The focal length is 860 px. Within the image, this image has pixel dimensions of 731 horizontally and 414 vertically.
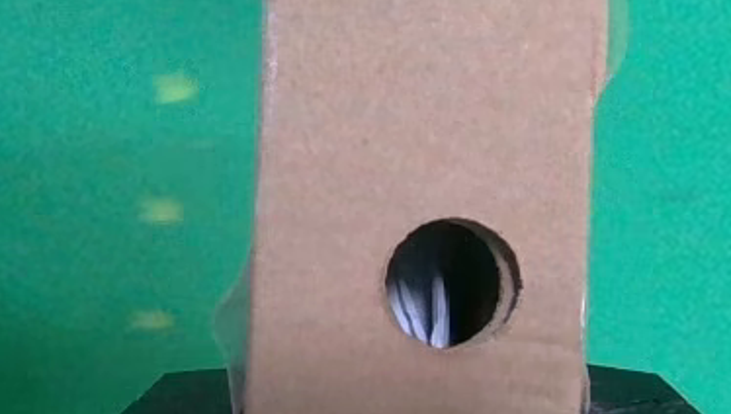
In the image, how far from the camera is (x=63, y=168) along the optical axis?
0.41 meters

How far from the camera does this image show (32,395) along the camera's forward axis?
0.39 metres

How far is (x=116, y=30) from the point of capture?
1.375 feet

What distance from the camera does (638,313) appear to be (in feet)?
1.45

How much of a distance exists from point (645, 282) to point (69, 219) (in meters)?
0.29

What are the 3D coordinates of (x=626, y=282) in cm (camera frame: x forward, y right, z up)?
(44.2, 13.5, -4.0)

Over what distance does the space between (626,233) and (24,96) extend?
1.001ft

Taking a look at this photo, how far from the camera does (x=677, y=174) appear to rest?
45.4 cm

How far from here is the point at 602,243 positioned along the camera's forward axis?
0.44m

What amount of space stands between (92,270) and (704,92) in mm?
327

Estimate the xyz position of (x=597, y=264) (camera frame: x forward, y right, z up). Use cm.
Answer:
(44.1, 12.0, -3.0)

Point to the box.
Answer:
(427, 329)

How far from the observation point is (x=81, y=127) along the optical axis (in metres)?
0.41

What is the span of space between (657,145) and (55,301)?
0.31 metres

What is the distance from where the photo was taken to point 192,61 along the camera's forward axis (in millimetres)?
422
